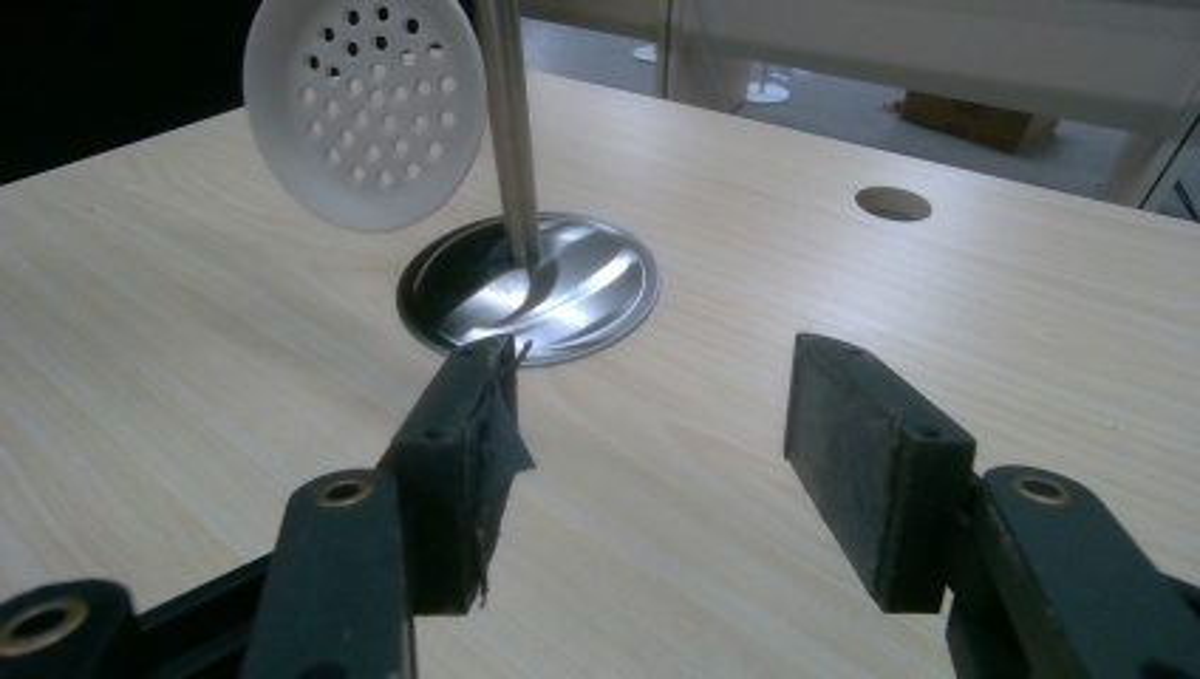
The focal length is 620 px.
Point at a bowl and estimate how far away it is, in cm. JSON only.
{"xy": [363, 108], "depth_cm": 24.8}
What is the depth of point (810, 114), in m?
2.103
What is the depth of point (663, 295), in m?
0.343
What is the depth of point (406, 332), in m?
0.324
